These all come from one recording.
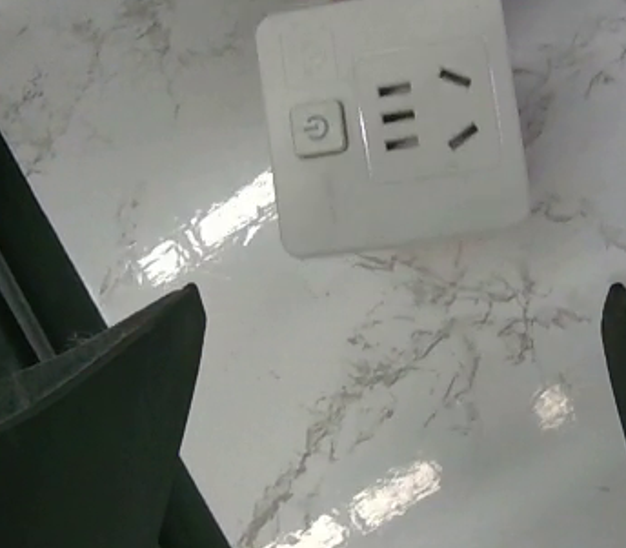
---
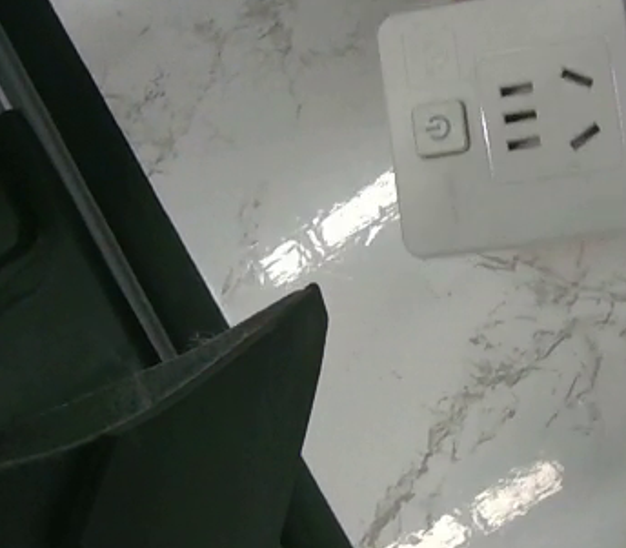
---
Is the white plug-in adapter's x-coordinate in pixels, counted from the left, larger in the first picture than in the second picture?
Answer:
no
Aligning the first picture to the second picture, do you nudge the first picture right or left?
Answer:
right
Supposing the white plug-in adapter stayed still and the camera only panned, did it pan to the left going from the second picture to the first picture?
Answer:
no
